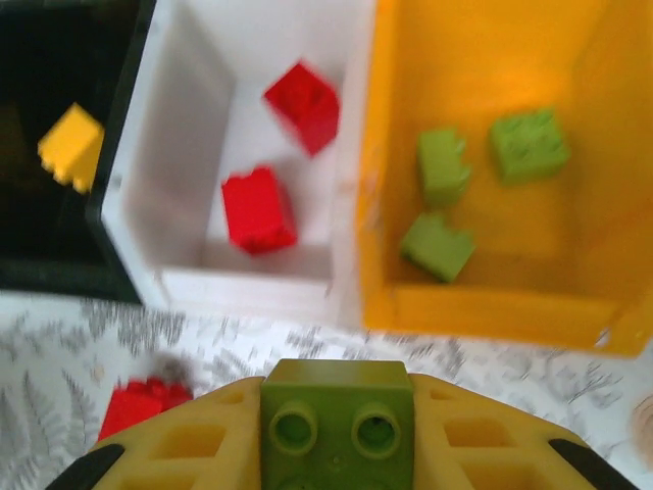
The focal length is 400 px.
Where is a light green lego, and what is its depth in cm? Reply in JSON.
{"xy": [337, 429], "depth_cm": 7.6}
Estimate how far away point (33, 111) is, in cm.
26.7
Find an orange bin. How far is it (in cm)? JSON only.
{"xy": [480, 306], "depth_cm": 17.3}
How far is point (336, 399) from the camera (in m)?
0.08
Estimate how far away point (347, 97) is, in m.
0.17
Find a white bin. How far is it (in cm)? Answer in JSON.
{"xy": [245, 291], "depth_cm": 20.1}
